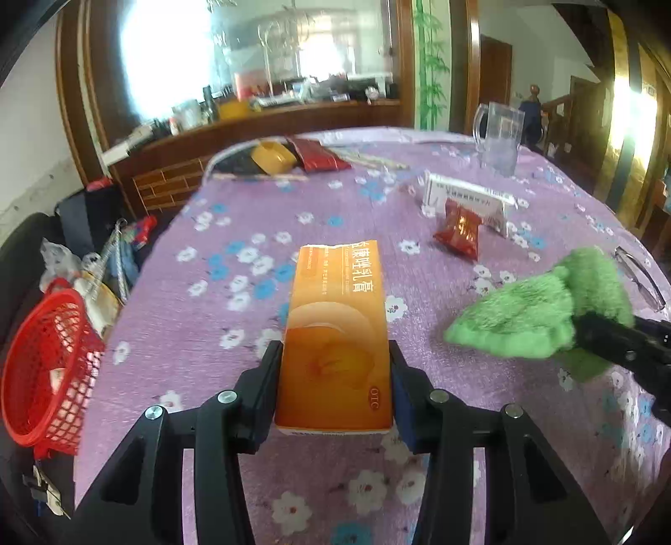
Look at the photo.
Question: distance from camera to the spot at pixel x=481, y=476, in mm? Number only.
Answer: 99

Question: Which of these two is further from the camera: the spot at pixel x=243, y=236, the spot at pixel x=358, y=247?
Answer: spot at pixel x=243, y=236

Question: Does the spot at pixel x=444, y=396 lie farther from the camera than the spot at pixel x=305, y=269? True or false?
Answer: false

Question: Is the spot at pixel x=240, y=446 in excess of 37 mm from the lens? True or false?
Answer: true

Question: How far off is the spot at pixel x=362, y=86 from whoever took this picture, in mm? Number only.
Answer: 658

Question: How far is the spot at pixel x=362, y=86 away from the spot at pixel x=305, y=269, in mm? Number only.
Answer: 814

